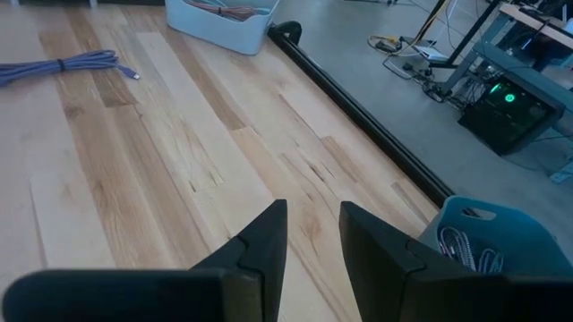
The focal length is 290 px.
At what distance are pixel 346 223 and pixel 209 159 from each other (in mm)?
296

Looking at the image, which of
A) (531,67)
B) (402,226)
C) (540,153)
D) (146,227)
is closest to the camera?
(146,227)

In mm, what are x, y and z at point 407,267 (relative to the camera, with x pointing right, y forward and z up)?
(25, 61, -22)

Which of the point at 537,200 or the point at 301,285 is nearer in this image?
the point at 301,285

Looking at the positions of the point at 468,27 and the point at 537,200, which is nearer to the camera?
the point at 537,200

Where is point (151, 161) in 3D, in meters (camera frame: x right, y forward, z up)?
(-0.157, 0.339, 0.002)

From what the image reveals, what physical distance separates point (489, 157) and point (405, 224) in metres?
2.516

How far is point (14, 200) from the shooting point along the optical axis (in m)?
0.266

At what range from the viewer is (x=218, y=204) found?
0.328 m

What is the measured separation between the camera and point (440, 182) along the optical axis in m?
0.456

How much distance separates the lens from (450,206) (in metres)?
0.339

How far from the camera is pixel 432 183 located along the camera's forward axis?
0.446 metres

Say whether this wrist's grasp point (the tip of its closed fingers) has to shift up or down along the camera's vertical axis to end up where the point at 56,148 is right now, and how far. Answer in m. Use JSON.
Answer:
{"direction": "up", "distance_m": 0.035}

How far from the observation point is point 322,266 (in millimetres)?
315

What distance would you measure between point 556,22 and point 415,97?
1085 millimetres

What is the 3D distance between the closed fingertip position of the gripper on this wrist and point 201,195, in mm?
245

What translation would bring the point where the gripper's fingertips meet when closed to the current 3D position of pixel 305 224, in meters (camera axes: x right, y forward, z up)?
(0.012, 0.236, -0.055)

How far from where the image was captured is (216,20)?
0.522 m

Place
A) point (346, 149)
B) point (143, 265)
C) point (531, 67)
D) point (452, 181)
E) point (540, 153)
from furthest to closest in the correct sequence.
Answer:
point (540, 153), point (531, 67), point (452, 181), point (346, 149), point (143, 265)

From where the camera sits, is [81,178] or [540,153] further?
[540,153]

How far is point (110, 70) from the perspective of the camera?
1.384 ft

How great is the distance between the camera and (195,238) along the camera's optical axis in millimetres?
294

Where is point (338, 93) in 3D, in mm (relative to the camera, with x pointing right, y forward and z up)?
(97, 546, 129)

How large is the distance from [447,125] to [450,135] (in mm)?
134

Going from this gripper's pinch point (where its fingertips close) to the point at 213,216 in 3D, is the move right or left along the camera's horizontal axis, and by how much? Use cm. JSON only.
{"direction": "left", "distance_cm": 9.0}

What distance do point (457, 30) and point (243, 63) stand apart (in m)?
3.729

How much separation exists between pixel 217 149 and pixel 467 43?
11.783 ft
